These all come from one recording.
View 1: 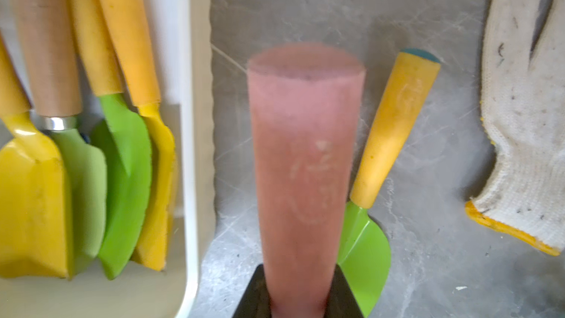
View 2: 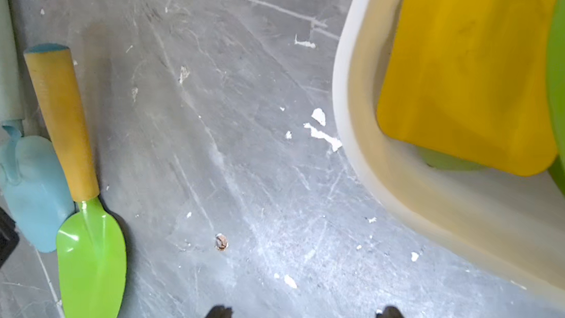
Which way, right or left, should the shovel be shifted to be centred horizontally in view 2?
right
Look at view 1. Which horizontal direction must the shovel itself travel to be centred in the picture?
right
